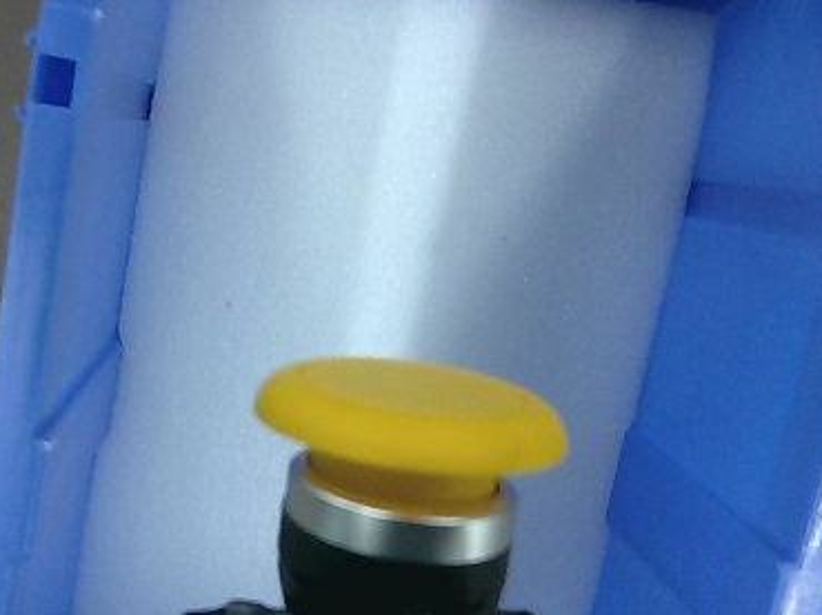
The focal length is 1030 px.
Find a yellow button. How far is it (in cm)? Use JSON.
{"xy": [420, 436], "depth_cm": 13.8}
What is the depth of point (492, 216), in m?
0.335
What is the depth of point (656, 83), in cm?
32.9
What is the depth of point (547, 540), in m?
0.352
